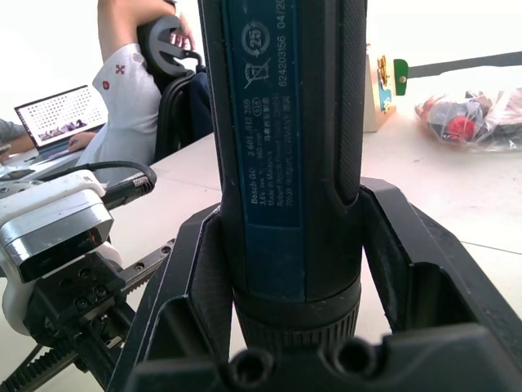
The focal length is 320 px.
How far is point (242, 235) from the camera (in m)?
0.077
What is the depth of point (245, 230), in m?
0.076
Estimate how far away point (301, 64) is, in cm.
6.0
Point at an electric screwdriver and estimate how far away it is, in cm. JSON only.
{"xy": [285, 59], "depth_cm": 6.1}
